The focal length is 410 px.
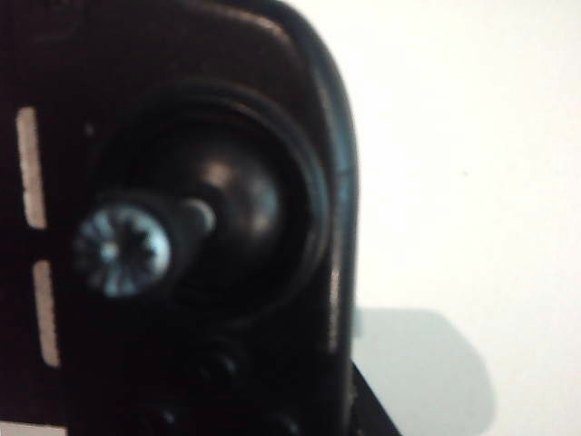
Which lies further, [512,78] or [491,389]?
[491,389]

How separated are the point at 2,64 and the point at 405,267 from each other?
0.273ft

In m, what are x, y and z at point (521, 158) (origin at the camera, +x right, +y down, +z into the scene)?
(0.045, -0.012, 0.083)

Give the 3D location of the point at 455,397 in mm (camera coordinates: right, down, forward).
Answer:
(39, 45, 103)

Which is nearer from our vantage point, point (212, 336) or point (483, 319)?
point (212, 336)

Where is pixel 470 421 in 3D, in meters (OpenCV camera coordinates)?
(0.044, 0.052, 0.104)

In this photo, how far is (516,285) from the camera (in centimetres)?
9.1

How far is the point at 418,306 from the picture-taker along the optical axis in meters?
0.096

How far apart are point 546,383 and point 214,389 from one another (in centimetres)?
8.0

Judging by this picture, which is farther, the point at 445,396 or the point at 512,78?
the point at 445,396

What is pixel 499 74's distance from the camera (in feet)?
0.258

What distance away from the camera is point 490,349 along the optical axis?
97mm

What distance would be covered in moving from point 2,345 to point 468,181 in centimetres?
9.5

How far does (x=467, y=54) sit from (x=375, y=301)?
2.18 inches

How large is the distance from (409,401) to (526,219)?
0.174 feet

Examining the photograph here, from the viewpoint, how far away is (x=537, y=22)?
0.075m

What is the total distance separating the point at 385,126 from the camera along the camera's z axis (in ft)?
0.276

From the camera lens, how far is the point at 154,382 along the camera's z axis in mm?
67

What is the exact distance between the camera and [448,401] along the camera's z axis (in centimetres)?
10.3

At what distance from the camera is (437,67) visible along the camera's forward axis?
0.080 meters
